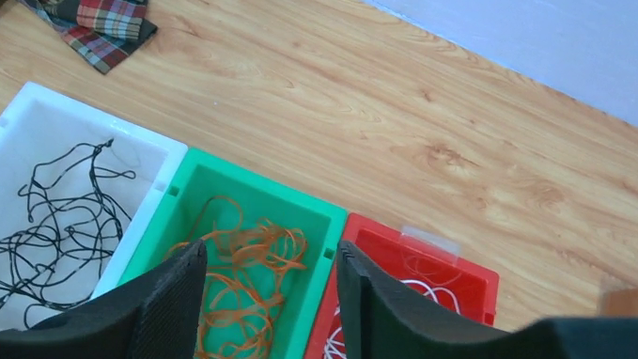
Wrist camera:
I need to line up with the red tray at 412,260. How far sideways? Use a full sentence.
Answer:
The lateral shift required before the jaws line up with the red tray at 412,260 is 9.7 centimeters right.
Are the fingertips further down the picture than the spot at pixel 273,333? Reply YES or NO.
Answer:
NO.
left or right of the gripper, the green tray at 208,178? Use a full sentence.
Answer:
To reach the green tray at 208,178, the hand has to go left.
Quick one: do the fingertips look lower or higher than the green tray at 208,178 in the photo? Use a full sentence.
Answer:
In the photo, the fingertips appear lower than the green tray at 208,178.
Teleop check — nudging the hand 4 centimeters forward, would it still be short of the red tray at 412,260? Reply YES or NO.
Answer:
YES
